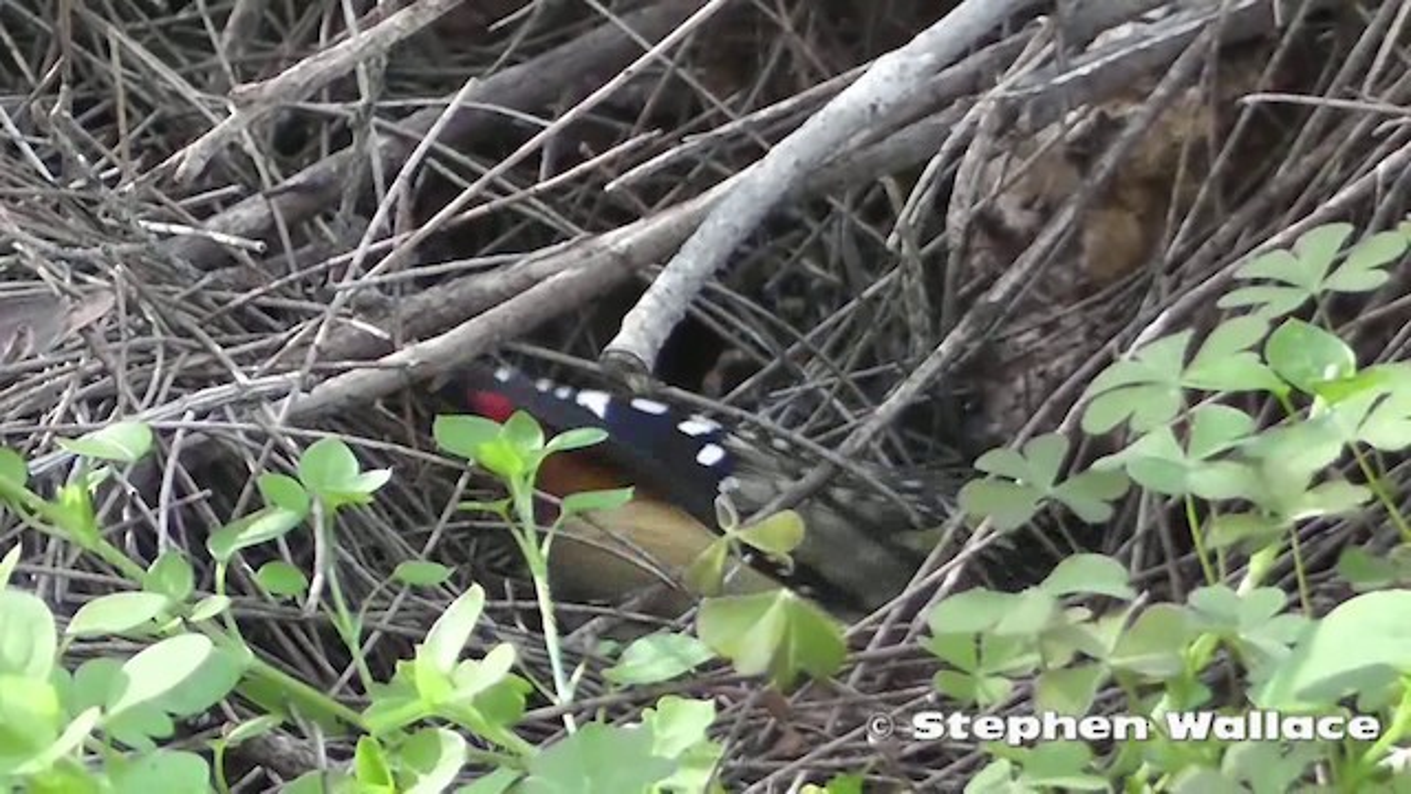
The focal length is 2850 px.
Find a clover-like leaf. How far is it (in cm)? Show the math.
Pixel: (1315, 270)
Edge pixels: (1220, 301), (1405, 241)
Apparent size = √((1405 − 1220)² + (301 − 241)²) = 194 px
True size ≈ 2.7 cm
Distance = focal length × true size / apparent size = 2850 × 2.7 / 194 = 39.7 cm
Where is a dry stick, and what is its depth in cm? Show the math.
Pixel: (999, 307)
Edge pixels: (876, 616), (1207, 29)
Apparent size = √((1207 − 876)² + (616 − 29)²) = 674 px
True size ≈ 11.8 cm
Distance = focal length × true size / apparent size = 2850 × 11.8 / 674 = 49.9 cm
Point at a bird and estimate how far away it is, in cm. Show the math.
Pixel: (693, 495)
Edge pixels: (442, 398), (913, 570)
Apparent size = √((913 − 442)² + (570 − 398)²) = 501 px
True size ≈ 8.9 cm
Distance = focal length × true size / apparent size = 2850 × 8.9 / 501 = 50.6 cm
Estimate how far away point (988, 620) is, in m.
0.351
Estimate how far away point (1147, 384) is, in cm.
38.3
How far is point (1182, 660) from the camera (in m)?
0.342
